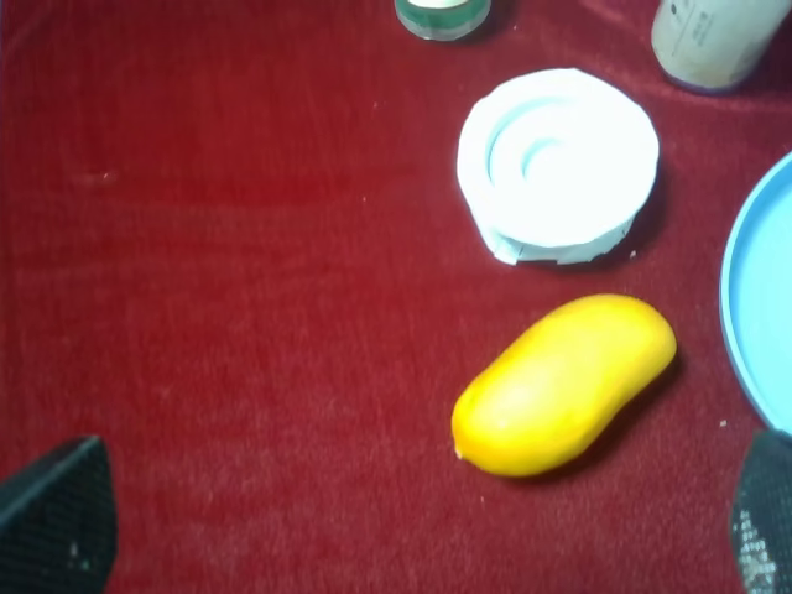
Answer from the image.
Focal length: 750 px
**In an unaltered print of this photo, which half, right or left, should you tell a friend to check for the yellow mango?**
Right

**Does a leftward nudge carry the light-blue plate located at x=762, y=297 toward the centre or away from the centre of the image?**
Toward the centre

